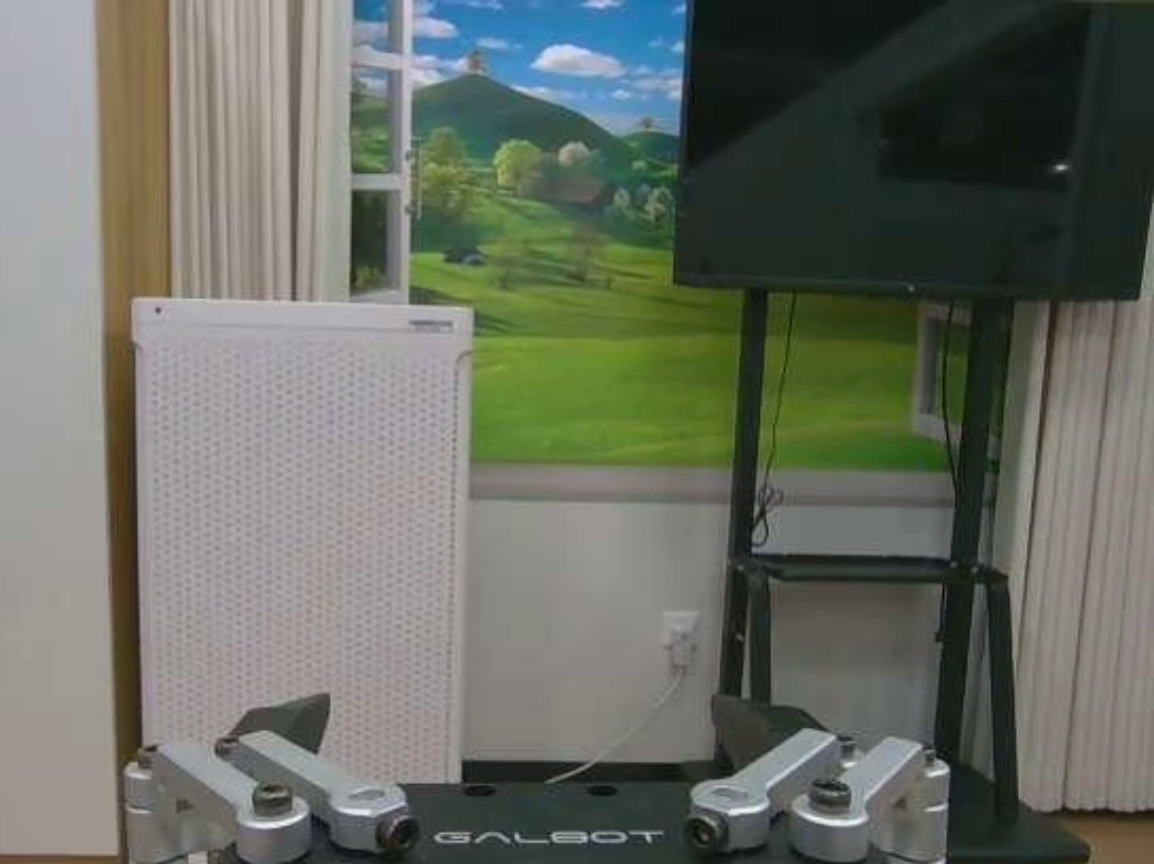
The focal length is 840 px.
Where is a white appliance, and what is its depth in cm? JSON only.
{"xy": [303, 530], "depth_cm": 140.6}
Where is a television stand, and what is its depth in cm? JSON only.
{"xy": [958, 657], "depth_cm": 187.9}
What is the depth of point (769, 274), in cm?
162.2
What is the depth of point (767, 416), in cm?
191.4
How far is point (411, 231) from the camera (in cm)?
184.9
